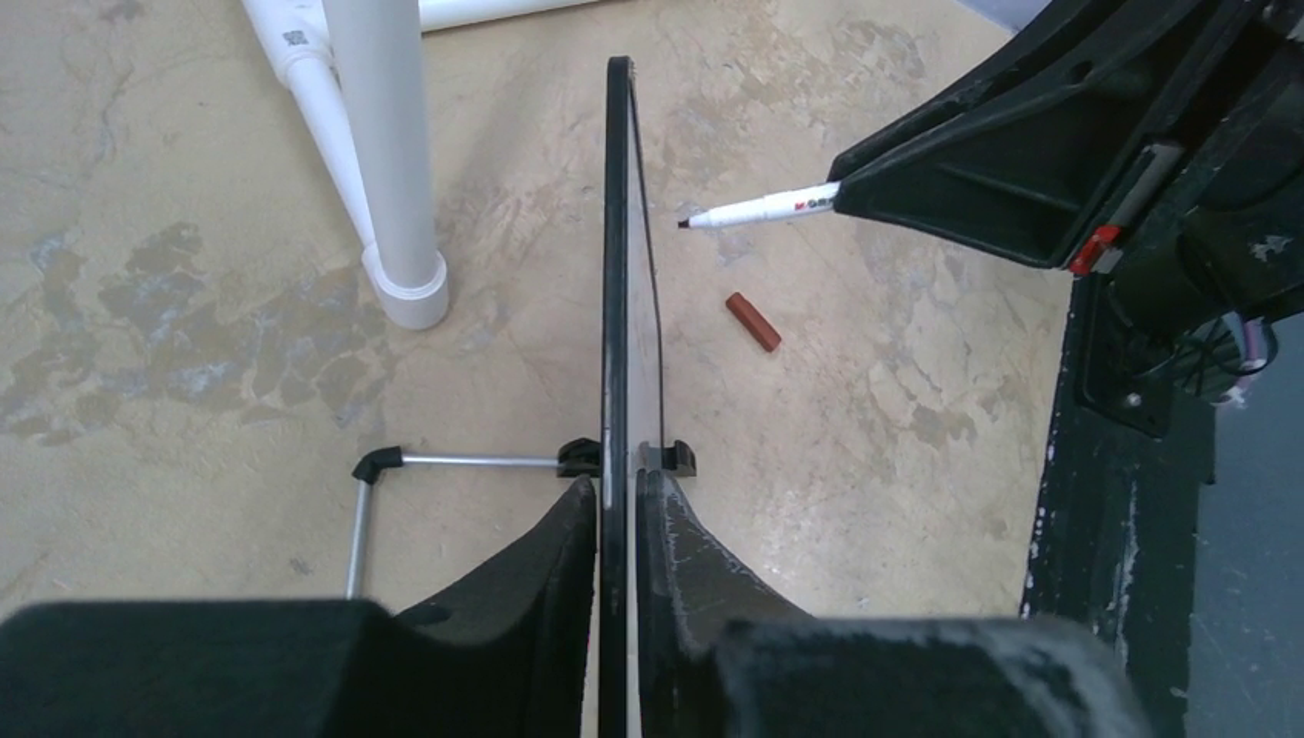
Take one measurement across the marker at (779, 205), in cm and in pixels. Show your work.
Actual size ~ 5.9 cm
Endpoints: (678, 226), (834, 195)
Size in pixels = sqrt((834 - 678)**2 + (226 - 195)**2) = 159 px
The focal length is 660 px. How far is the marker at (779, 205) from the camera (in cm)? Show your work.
Depth = focal length * actual size / size in pixels = 660 * 5.9 / 159 = 24.5 cm
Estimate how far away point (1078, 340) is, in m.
0.469
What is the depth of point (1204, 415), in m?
0.469
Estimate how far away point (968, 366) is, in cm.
44.1
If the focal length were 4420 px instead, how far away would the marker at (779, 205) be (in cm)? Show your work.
Depth = focal length * actual size / size in pixels = 4420 * 5.9 / 159 = 164.0 cm
